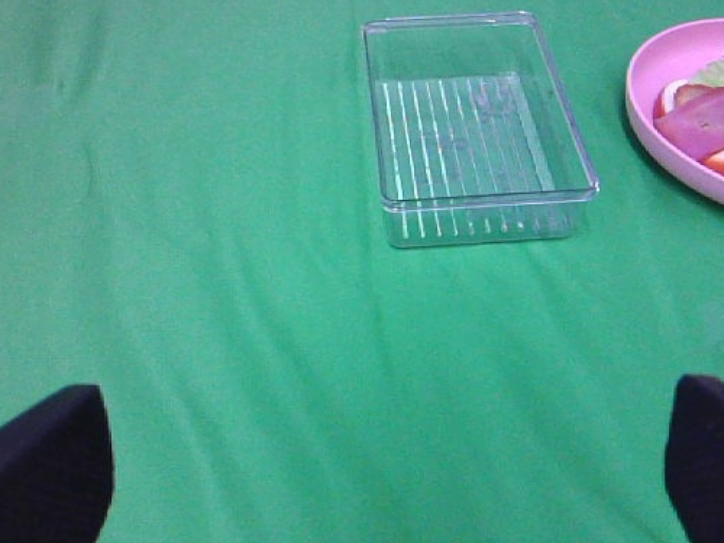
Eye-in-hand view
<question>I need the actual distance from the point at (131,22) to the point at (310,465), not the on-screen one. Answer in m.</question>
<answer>About 0.433 metres.</answer>
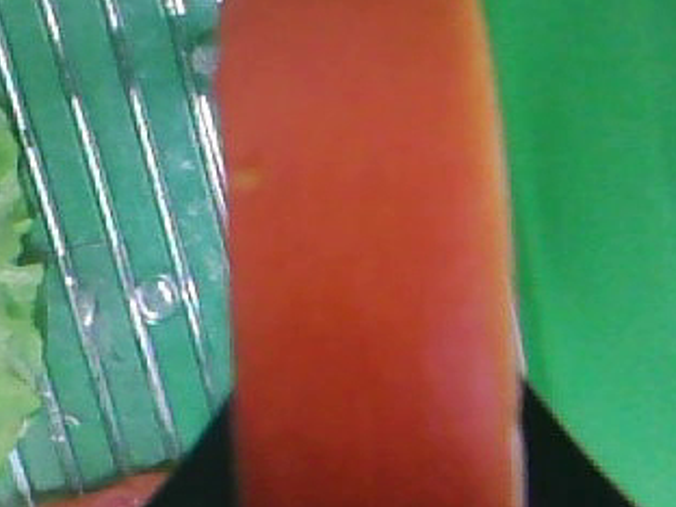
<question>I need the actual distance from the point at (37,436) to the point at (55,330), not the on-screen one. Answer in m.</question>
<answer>About 0.025 metres.</answer>
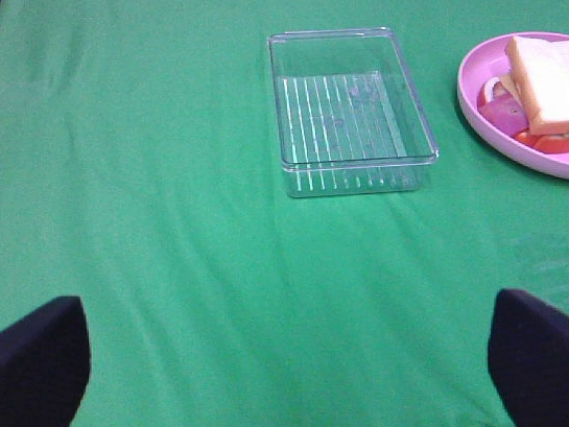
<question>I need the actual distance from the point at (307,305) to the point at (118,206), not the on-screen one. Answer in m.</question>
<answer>About 0.190 metres.</answer>
